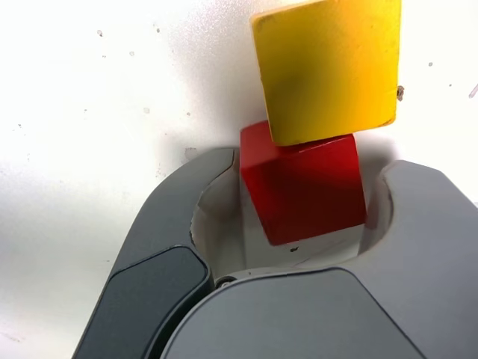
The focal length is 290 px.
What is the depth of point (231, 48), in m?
0.120
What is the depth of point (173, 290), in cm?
6.5
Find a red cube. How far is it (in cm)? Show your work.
Location: (304, 186)
Endpoints: (248, 189), (358, 161)
Apparent size = √((358 - 248)² + (189 - 161)²) = 114 px
True size ≈ 4.0 cm
Distance = focal length × true size / apparent size = 290 × 4.0 / 114 = 10.2 cm
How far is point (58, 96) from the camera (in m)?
0.131
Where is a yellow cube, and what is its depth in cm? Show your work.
Location: (327, 52)
Endpoints: (261, 80), (398, 55)
Apparent size = √((398 - 261)² + (80 - 55)²) = 139 px
True size ≈ 4.0 cm
Distance = focal length × true size / apparent size = 290 × 4.0 / 139 = 8.3 cm
